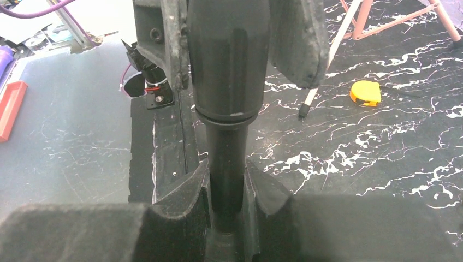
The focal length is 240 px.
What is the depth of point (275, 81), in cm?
58.1
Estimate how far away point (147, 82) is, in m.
0.62
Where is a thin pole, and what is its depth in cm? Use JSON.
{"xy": [226, 158], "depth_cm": 10.2}
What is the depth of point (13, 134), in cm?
61.0
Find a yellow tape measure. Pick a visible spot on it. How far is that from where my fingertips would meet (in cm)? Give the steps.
Where the fingertips would meet: pixel (228, 163), depth ≈ 14.9 cm
Yellow tape measure: pixel (366, 93), depth ≈ 49.6 cm
Ahead = object depth - fingertip depth = 49.6 - 14.9 = 34.7 cm
Right of the fingertips ≈ 28.6 cm
Down from the fingertips ≈ -10.4 cm
Total distance = √(ahead² + right² + down²) = √(34.7² + 28.6² + (-10.4)²) = 46.2 cm
